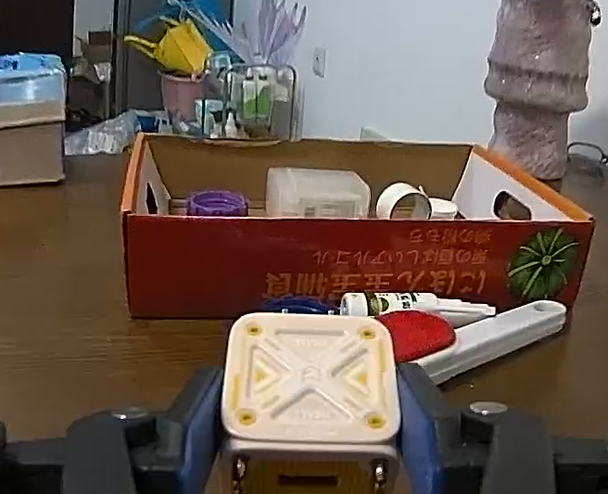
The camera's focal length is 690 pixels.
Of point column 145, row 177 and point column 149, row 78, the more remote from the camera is point column 149, row 78.
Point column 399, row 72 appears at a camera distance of 1.7 m.
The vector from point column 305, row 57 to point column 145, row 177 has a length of 1.8 m.
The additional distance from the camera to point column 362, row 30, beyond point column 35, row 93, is 1.2 m.
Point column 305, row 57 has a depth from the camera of 2.3 m.
